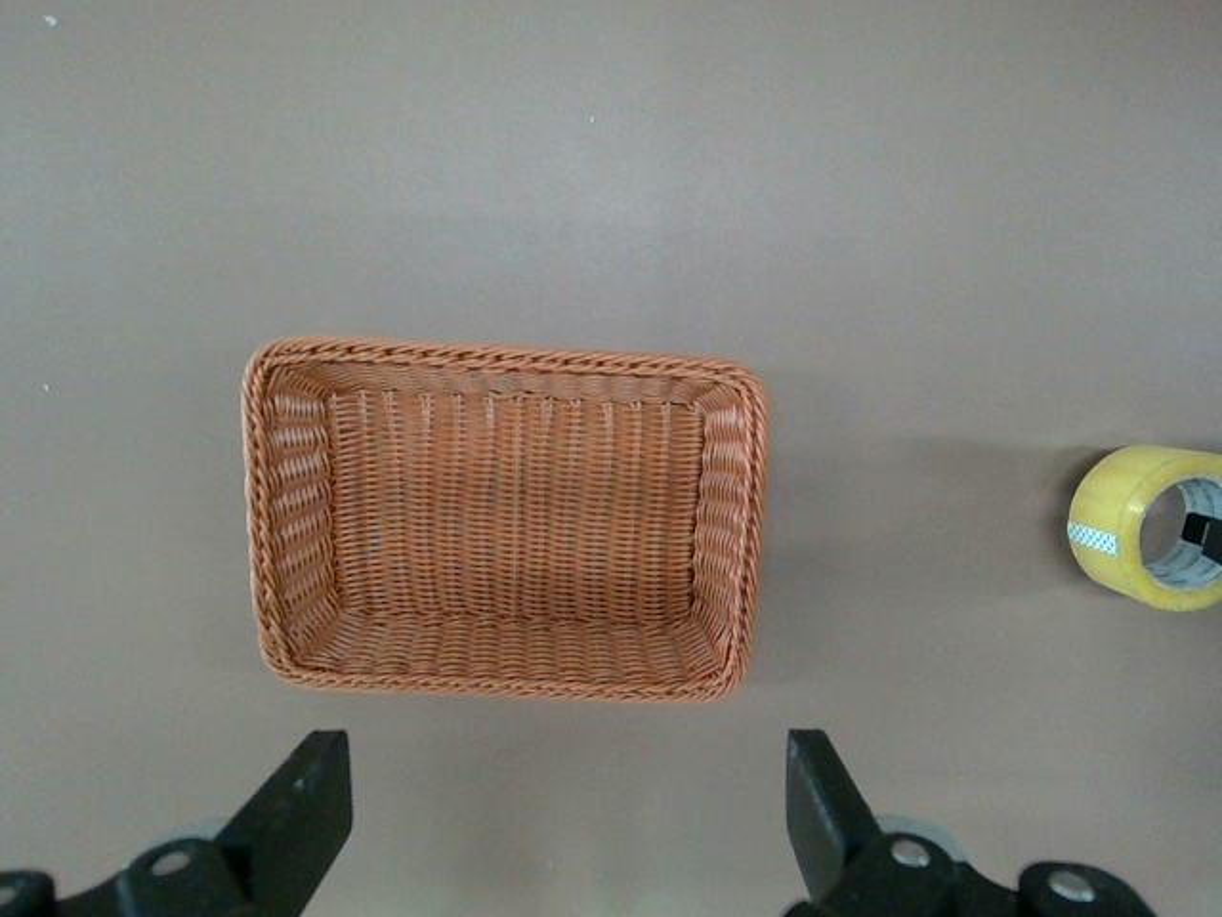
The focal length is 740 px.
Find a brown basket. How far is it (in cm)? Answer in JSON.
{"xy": [503, 518], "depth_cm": 54.6}
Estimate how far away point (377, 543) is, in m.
0.548
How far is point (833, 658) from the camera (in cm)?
57.4
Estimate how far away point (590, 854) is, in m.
0.594
